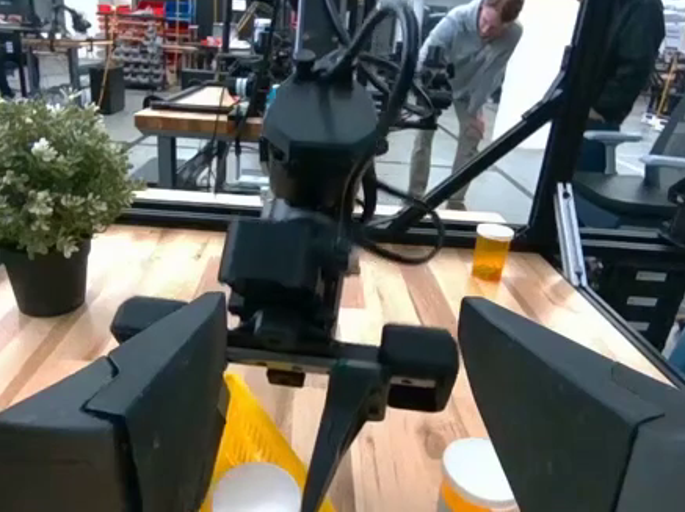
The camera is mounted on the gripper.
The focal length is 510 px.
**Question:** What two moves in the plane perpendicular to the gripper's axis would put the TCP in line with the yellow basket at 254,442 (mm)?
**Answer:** left: 42 millimeters; down: 176 millimeters

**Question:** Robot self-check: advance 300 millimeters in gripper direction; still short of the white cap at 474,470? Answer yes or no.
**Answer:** no

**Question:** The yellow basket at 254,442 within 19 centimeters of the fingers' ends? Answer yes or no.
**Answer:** no

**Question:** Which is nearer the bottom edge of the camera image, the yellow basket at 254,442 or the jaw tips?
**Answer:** the yellow basket at 254,442

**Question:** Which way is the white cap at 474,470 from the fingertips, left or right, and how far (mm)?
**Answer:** right: 82 millimeters

